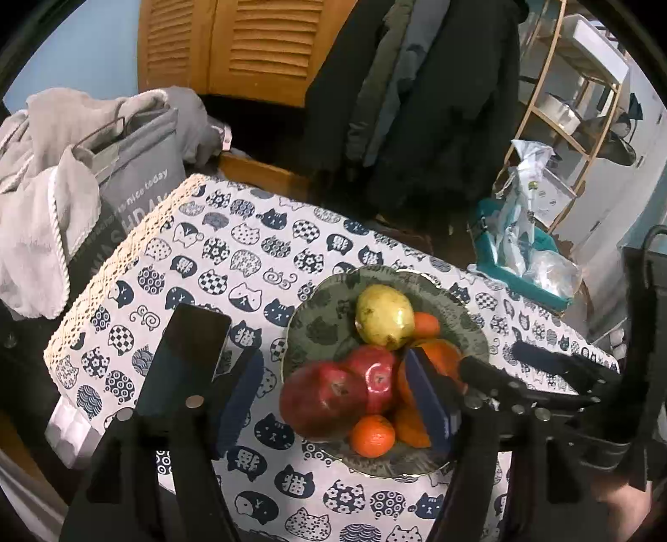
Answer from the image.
Input: From where this photo was taken, how far away is point x=321, y=304?
Output: 12.8 inches
Input: Please identify which of point x=292, y=471 and point x=467, y=254 is nearest the camera.
Output: point x=292, y=471
Input: Depth of point x=403, y=391 from the viewer?
Output: 8.0 inches
Input: Give me the depth of point x=421, y=276.
Output: 13.1 inches
Input: camera to point x=245, y=384 distance pls
Output: 3.6 inches
Input: Tell me the distance between the camera and point x=407, y=269.
Output: 13.6 inches
